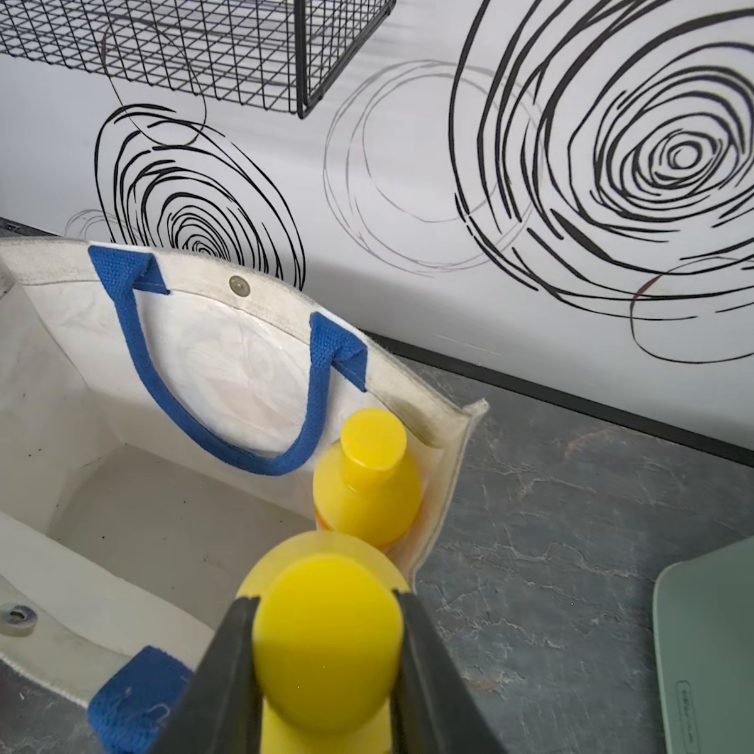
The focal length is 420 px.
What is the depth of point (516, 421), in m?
0.46
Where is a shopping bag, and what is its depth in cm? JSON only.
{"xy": [65, 443], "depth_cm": 34.3}
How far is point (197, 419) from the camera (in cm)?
36.5
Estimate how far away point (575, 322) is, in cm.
43.5
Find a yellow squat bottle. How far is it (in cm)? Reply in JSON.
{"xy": [366, 475], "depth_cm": 17.3}
